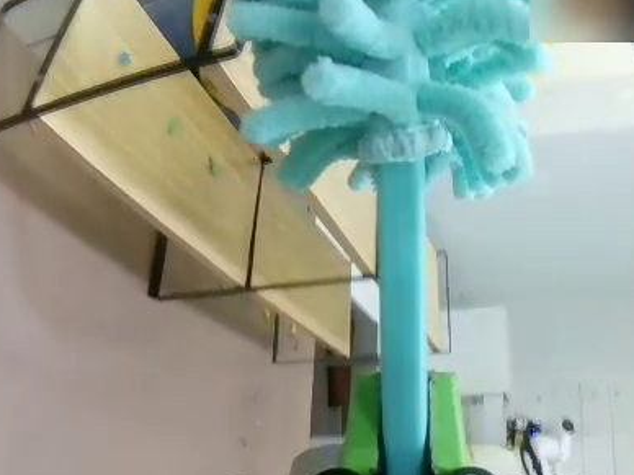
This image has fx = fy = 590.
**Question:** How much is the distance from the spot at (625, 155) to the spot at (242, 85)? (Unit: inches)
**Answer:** 92.9 inches

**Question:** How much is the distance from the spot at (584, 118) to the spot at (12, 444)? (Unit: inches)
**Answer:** 89.0 inches

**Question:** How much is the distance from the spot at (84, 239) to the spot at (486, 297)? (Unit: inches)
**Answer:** 132.0 inches

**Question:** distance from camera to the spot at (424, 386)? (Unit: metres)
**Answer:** 0.119 metres

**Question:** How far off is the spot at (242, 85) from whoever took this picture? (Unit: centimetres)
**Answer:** 43.6 centimetres

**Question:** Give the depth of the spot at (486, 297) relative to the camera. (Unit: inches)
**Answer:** 147.3 inches

